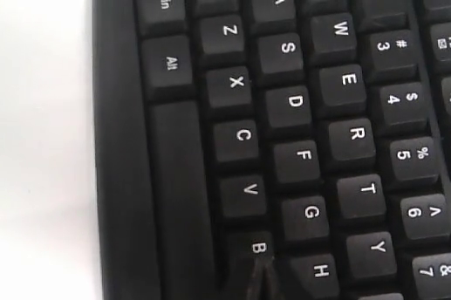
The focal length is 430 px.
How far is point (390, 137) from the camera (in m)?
0.141
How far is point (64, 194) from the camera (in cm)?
15.6
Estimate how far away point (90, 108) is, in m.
0.161
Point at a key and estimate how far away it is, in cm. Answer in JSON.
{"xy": [166, 56], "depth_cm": 14.6}
